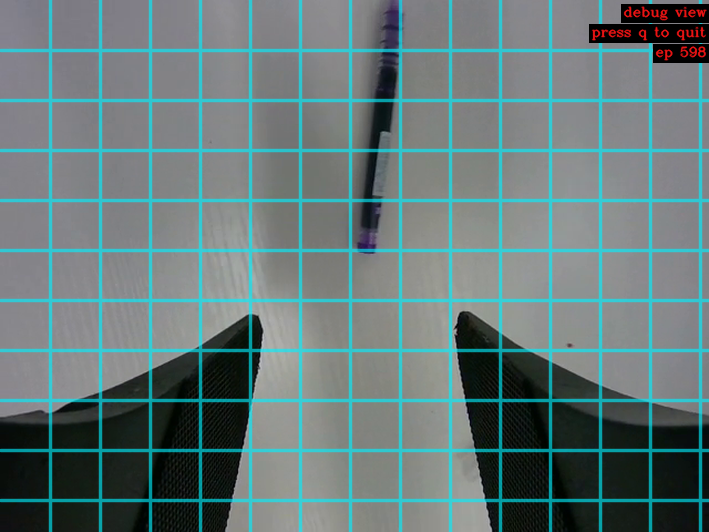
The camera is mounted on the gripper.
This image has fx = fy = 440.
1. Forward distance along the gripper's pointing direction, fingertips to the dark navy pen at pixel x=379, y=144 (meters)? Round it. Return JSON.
{"estimate_m": 0.09}
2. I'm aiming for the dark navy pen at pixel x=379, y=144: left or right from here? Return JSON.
{"estimate": "right"}
